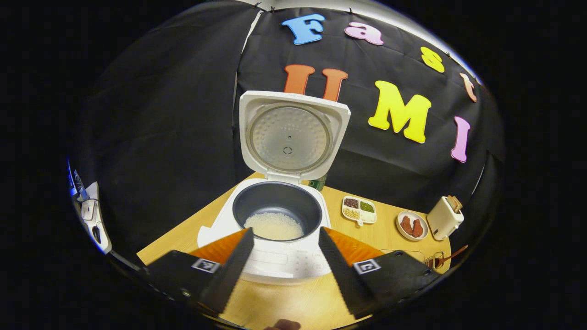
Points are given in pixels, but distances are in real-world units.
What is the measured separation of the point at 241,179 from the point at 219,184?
0.156 meters

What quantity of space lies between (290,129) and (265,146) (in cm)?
8.6

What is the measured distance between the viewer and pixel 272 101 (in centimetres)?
27.5

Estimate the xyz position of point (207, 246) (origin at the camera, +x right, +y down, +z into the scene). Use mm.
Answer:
(-73, 78, 91)

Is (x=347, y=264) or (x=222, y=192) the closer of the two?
(x=347, y=264)

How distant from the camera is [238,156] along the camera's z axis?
84.9 cm

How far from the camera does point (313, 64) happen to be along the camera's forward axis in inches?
21.54

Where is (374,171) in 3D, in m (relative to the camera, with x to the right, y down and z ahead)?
(0.415, 0.030, 0.667)

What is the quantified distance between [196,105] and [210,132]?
0.185 meters

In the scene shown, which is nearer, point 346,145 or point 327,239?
point 327,239

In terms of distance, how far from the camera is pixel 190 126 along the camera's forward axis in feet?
1.777

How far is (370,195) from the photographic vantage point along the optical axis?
2.356 ft

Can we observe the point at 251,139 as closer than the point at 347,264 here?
No

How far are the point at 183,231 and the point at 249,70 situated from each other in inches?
34.95

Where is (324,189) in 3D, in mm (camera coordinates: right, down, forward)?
(147, 120, 662)

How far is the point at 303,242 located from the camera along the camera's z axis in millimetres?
193

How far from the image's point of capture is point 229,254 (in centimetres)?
8.7

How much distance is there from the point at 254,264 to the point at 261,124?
31.2 centimetres

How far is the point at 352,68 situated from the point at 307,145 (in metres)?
0.554

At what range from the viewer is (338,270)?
80 millimetres

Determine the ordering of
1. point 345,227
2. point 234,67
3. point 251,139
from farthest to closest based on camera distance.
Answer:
1. point 234,67
2. point 345,227
3. point 251,139

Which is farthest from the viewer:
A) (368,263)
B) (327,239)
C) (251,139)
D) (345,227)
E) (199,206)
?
(199,206)

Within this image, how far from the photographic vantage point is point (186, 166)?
603mm
